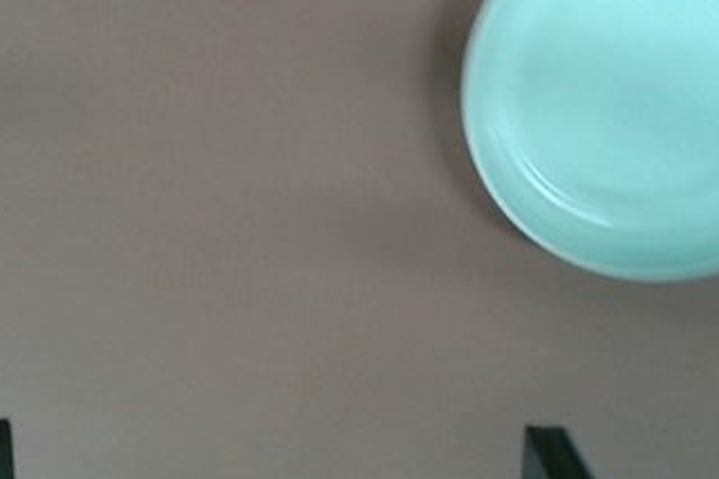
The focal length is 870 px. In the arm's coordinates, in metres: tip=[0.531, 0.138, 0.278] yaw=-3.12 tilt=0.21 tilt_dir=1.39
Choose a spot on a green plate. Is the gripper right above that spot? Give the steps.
Green plate: pixel (679, 70)
Spot straight below the gripper: (328, 67)
Offset right in the picture ≈ 0.171 m
Offset up in the picture ≈ 0.000 m
Picture right, in the arm's axes = (cos(yaw), sin(yaw)) = (cos(-3.12), sin(-3.12)) = (-1.000, -0.022)
Picture up, in the arm's axes = (-sin(yaw), cos(yaw)) = (0.022, -1.000)
Move = offset right × picture right + offset up × picture up = 0.171 × (-1.000, -0.022) + 0.000 × (0.022, -1.000) = (-0.171, -0.004) m
New position = tip + move = (0.531, 0.138) + (-0.171, -0.004) = (0.360, 0.134) m
Distance to move = √((-0.171)² + (-0.004)²) = 0.171 m
Lined up (within 0.02 m)? 0.171 ≥ 0.02, so no
